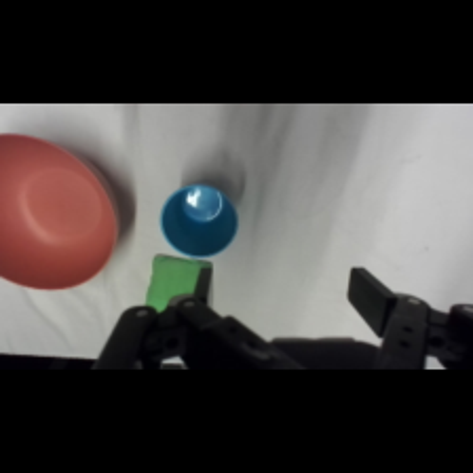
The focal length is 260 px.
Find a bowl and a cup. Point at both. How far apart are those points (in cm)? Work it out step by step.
Bowl: at (53, 224), depth ≈ 32.8 cm
Cup: at (199, 220), depth ≈ 34.1 cm
Offset across the image ≈ 18.5 cm
Depth offset = 34.1 - 32.8 = 1.3 cm
Distance = √(offset across the image² + depth offset²) = √(18.5² + 1.3²) = 18.5 cm
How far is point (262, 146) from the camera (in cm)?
31.4
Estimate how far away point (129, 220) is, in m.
0.34
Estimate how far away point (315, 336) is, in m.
0.43
